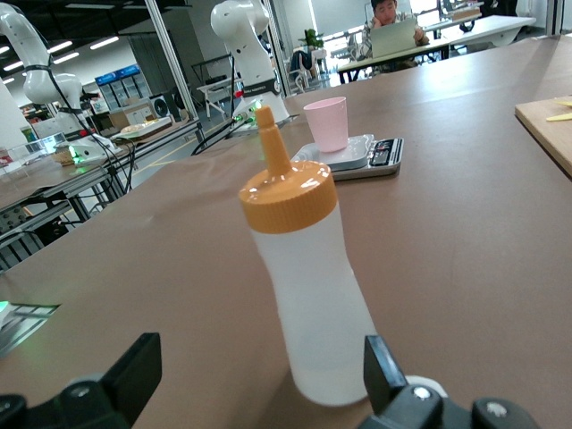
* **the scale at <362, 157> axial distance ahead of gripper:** 41.3 cm.
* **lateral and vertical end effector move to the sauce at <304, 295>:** Right 2.0 cm, up 1.1 cm.
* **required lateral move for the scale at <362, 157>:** Right.
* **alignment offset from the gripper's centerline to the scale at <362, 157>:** Right 13.5 cm, up 10.7 cm.
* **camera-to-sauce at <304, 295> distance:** 19.5 cm.
